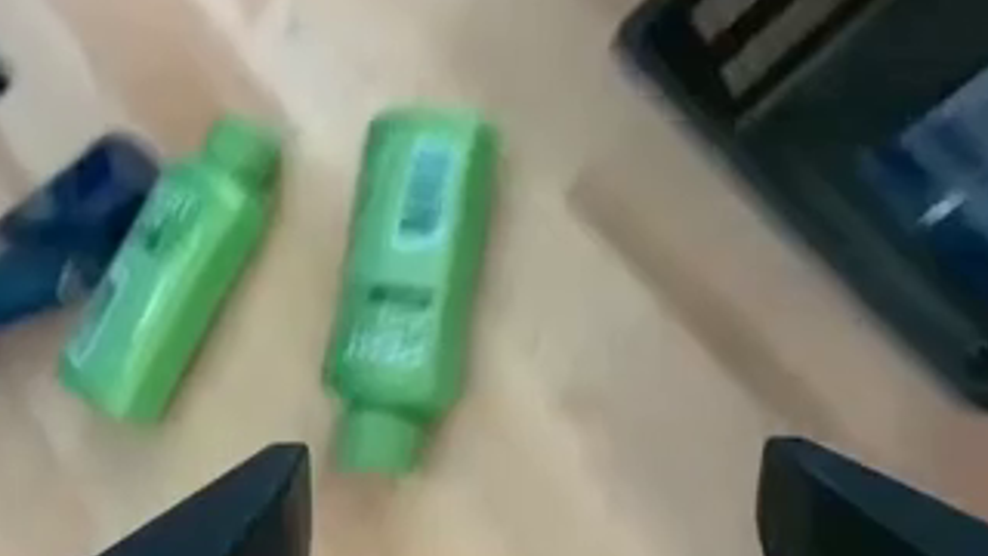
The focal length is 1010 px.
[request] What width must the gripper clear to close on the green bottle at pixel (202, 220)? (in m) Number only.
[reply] 0.035
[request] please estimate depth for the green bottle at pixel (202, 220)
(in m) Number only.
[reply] 0.295
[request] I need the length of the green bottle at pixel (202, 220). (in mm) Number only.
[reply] 95
